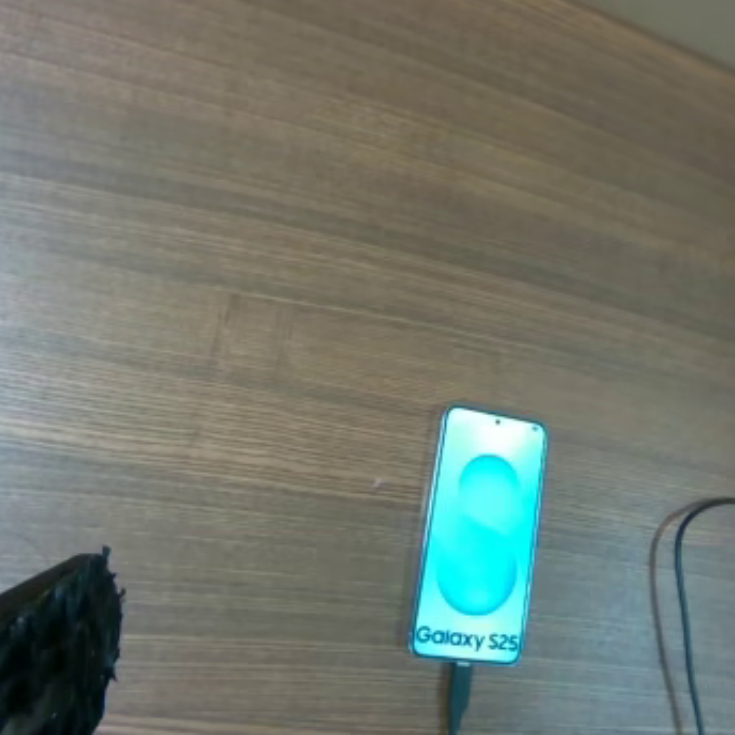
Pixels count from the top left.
**Question:** Before I go further, how long is the phone? In m, please.
**Answer:** About 0.146 m

